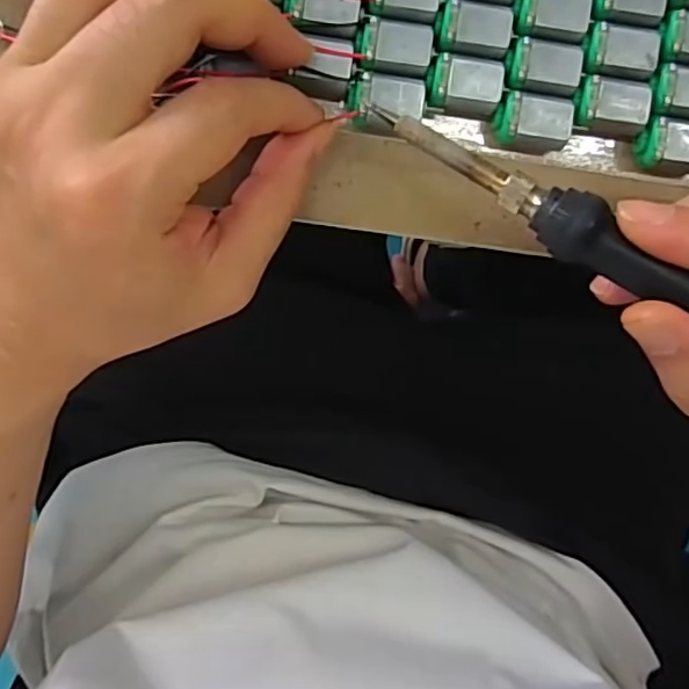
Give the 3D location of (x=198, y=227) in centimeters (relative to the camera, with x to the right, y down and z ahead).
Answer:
(-4.6, -3.7, 21.0)

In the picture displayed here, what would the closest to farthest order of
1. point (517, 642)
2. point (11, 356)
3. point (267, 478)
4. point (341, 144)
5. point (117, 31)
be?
point (117, 31) < point (11, 356) < point (341, 144) < point (517, 642) < point (267, 478)

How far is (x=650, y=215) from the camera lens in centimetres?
18.9

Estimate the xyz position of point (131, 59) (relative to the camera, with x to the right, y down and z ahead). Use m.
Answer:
(-0.058, -0.077, 0.174)

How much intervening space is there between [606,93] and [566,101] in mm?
14

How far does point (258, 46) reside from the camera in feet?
0.658

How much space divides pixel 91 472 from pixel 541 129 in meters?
0.314

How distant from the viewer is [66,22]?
175 mm

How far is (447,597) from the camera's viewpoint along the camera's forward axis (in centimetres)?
33.1

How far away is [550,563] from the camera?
1.303 ft

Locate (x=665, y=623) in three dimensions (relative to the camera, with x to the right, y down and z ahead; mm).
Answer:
(433, 368, 997)

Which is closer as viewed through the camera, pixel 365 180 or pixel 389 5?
pixel 389 5

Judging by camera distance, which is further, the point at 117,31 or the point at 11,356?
the point at 11,356

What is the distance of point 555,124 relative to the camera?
0.775ft

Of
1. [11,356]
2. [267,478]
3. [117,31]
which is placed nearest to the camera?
[117,31]

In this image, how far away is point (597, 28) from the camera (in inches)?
9.12

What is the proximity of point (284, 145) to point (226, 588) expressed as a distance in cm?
21.5

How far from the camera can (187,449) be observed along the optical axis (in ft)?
1.273

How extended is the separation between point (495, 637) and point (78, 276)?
24.4 centimetres

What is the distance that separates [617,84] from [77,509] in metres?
0.358

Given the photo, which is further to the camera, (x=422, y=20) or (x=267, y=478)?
(x=267, y=478)

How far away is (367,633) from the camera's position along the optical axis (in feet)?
1.038

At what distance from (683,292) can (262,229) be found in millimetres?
128
